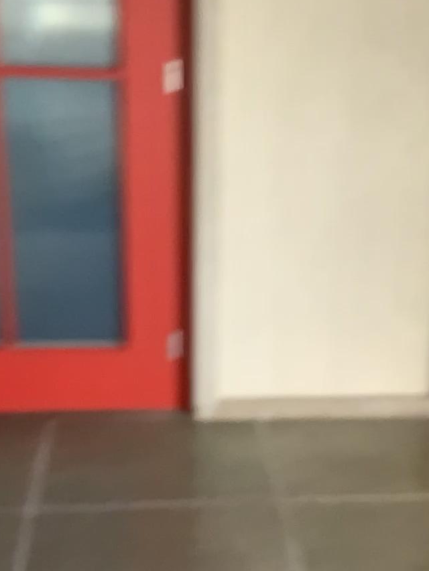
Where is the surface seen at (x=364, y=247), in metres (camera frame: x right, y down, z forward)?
(0.49, -0.12, 3.54)

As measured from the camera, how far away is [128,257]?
3.55m

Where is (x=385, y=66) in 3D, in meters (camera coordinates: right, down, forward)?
(0.53, -0.68, 3.39)

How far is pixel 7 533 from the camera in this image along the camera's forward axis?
286 centimetres

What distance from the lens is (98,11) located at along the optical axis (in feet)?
11.1

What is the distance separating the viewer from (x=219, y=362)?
11.8ft

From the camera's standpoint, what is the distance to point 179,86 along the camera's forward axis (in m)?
3.44

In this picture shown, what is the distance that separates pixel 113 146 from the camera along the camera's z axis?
3464mm

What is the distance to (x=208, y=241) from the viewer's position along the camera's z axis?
3.49m

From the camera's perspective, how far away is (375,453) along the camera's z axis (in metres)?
3.35

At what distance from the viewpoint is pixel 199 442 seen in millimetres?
3424
